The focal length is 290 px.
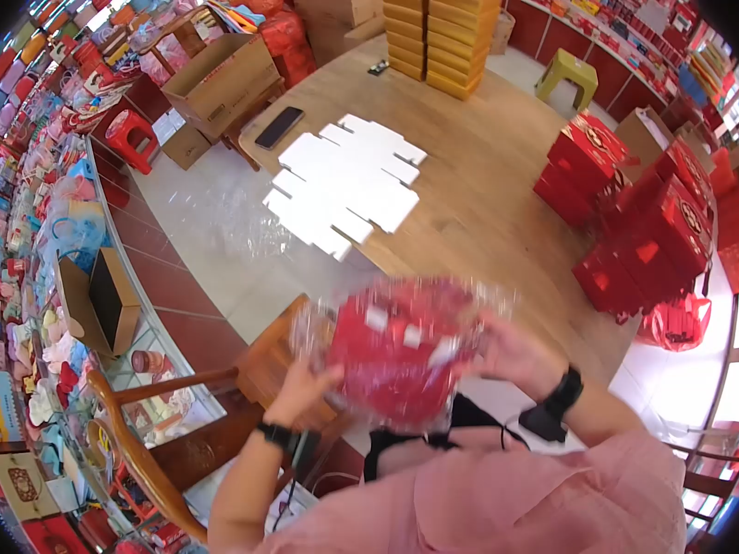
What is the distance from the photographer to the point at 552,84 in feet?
4.245

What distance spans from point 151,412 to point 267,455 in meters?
0.815

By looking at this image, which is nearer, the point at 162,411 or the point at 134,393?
the point at 134,393

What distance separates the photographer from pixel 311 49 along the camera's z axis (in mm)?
1420

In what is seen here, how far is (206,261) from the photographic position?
1.385 meters

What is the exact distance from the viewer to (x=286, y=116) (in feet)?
2.373

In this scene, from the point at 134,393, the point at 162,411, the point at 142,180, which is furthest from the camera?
the point at 142,180

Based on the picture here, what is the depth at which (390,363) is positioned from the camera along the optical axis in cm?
36.4

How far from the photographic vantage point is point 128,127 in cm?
131.5

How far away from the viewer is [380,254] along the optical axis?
1.979 ft

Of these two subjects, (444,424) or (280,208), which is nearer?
(444,424)

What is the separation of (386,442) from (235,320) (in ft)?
3.710

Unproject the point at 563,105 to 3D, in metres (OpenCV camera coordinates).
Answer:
(1.332, -1.170, 1.330)

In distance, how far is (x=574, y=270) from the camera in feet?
1.858

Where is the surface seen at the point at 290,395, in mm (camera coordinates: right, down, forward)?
(-115, 174, 380)

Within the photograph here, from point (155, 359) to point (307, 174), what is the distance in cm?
79.8

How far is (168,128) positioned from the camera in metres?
1.341

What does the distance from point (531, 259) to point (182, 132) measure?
2.116 metres

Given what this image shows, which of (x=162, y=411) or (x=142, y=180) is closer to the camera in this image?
(x=162, y=411)

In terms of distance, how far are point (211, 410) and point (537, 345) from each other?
2.759 feet

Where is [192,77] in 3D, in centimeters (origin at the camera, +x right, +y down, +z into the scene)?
(-78.3, -90.0, 84.4)

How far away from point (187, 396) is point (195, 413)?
65 mm

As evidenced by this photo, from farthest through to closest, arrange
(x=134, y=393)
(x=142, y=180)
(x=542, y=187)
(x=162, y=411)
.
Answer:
(x=142, y=180) → (x=162, y=411) → (x=542, y=187) → (x=134, y=393)
